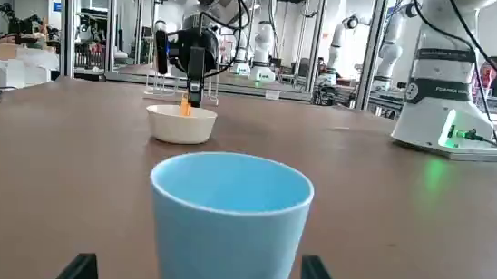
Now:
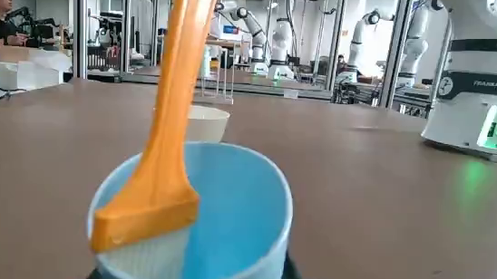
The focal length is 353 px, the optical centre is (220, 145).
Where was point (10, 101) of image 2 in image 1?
[1, 99]
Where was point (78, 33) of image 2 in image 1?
[65, 32]
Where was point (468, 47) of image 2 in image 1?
[432, 56]
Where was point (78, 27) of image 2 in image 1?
[66, 27]
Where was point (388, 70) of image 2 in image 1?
[364, 74]
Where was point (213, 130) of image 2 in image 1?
[202, 129]
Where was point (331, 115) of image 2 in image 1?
[310, 116]
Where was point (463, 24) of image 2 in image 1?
[429, 35]
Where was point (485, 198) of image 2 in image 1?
[439, 190]
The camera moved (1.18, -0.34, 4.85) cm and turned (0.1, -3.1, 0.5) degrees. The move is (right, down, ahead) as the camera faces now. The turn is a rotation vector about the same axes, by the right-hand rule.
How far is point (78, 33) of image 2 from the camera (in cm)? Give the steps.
Match in image 1: (65, 32)
Lens distortion: small
Without the rotation = (65, 32) rotated by (-0.1, 3.1, -0.5) degrees = (86, 36)
Shift in x = 86 - 78 = 8 px, too small to triangulate
Estimated depth ~ 125.0 cm
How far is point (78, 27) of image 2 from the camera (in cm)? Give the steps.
Match in image 1: (66, 27)
Lens distortion: small
Without the rotation = (66, 27) rotated by (-0.1, 3.1, -0.5) degrees = (87, 31)
Shift in x = 87 - 78 = 9 px, too small to triangulate
Estimated depth ~ 124.5 cm
